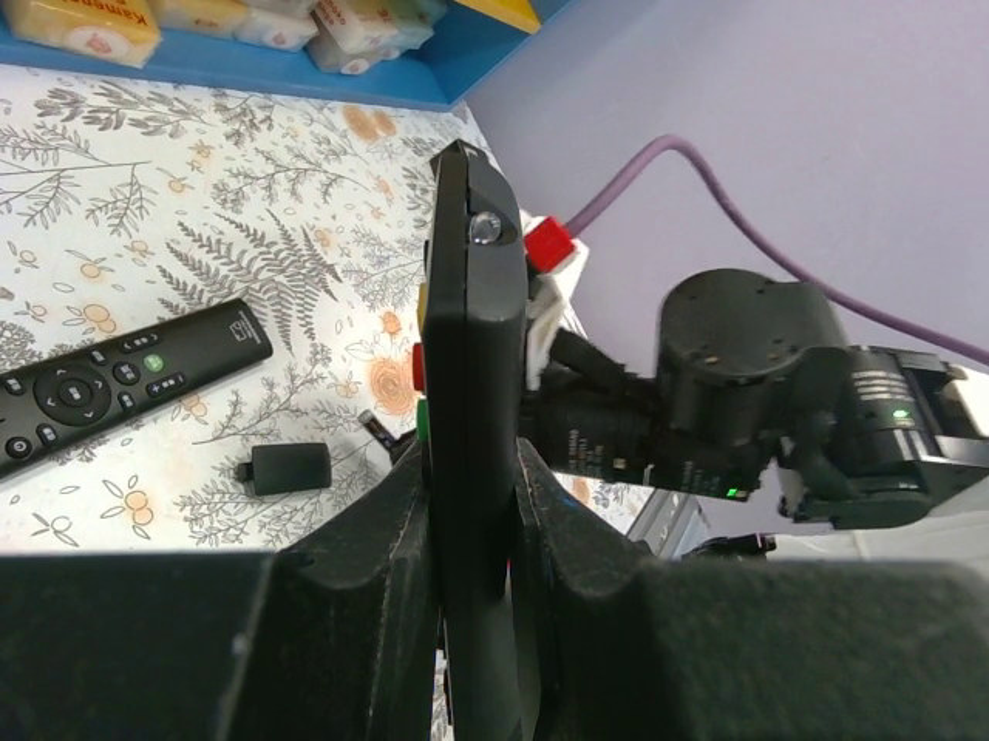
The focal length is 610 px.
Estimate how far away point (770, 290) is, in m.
0.24
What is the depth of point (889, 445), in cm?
26.3
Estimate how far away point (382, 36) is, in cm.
51.4
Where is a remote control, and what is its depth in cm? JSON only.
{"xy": [70, 397], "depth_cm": 25.8}
